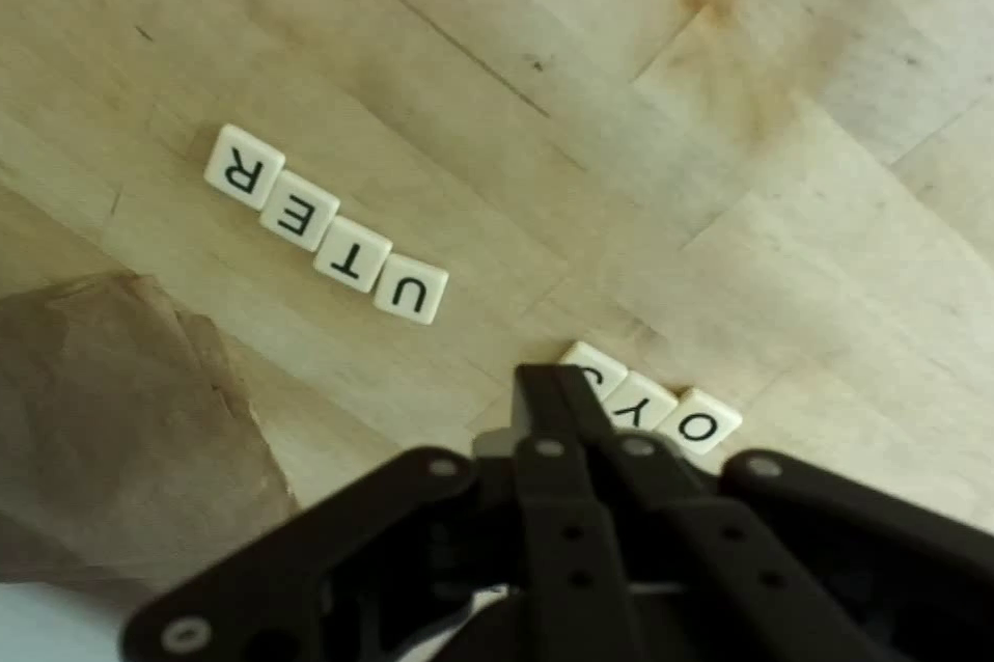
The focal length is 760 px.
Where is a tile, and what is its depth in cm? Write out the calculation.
Location: (247, 162)
Opposite edges: (213, 150), (274, 183)
Apparent span = √((274 - 213)² + (183 - 150)²) = 69 px
Real span ≈ 1.9 cm
Depth = focal length × real span / apparent span = 760 × 1.9 / 69 = 20.9 cm
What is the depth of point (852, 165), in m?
0.18
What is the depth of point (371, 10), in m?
0.18
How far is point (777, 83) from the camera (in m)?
0.18
